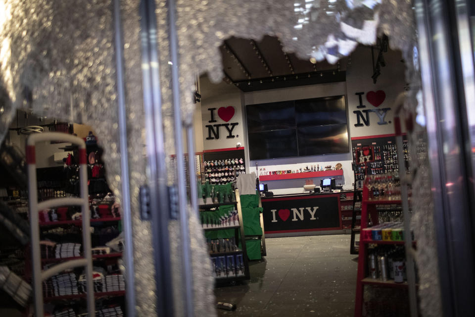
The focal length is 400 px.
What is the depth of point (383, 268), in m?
3.021
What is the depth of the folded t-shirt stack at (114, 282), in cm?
347.1
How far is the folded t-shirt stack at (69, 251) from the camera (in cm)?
352.1
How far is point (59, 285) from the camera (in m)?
3.373
